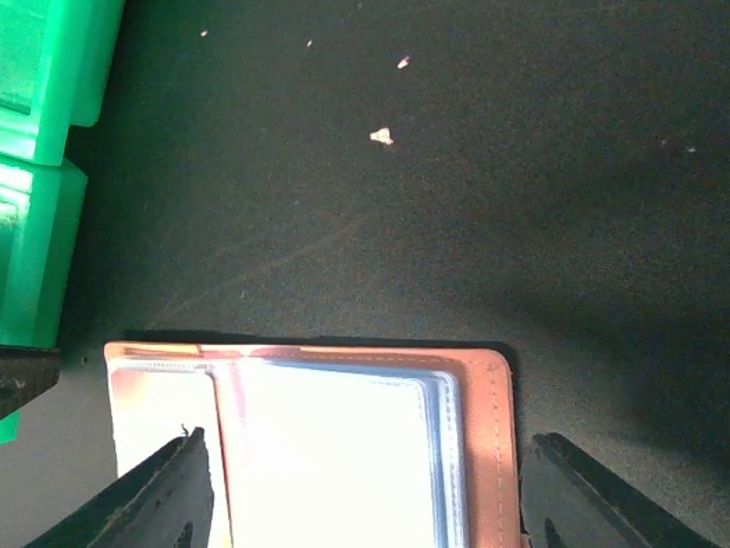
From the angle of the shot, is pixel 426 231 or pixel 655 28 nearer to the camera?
pixel 655 28

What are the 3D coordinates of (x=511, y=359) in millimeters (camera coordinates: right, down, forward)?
(32, 19, 119)

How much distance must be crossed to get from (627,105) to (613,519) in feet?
0.248

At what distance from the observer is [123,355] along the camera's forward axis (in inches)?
7.81

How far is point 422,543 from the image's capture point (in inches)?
4.97

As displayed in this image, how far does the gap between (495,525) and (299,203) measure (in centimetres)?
9.4

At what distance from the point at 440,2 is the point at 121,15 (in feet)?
0.441

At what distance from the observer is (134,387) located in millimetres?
186

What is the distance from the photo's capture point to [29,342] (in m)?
0.204

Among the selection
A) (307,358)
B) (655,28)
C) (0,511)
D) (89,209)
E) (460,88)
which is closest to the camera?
(655,28)

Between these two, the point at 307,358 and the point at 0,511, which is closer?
the point at 307,358

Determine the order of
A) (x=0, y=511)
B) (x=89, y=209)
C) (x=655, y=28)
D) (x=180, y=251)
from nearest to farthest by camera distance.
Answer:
(x=655, y=28), (x=180, y=251), (x=89, y=209), (x=0, y=511)

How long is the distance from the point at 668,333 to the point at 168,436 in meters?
0.148

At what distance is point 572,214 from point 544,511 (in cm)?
5.7

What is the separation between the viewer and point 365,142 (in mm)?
139

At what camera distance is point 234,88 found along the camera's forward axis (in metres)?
0.166

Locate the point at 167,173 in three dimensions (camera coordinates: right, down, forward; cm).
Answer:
(-6.9, -3.5, 18.8)

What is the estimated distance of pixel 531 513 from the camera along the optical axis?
0.091m

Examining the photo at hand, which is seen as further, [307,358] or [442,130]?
[307,358]

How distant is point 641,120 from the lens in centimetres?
10.2

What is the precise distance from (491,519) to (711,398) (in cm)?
5.1

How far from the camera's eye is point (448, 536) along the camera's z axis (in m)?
0.122

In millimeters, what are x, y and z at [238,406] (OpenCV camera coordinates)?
(-37, 39, 160)
